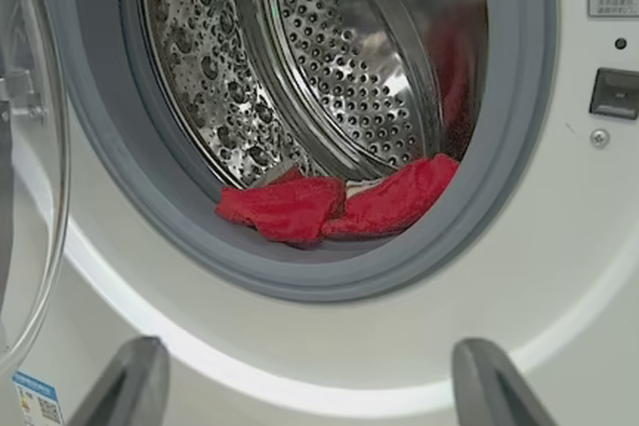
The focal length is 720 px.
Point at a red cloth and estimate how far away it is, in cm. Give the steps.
Location: (284, 207)
Opposite edges: (221, 198), (333, 214)
Span in pixels = √((333 − 221)² + (214 − 198)²) = 113 px
Actual span ≈ 8.0 cm
Distance = focal length × actual span / span in pixels = 720 × 8.0 / 113 = 51.0 cm
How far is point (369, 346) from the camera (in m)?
0.453
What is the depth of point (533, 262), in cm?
36.9
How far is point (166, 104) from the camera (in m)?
0.534
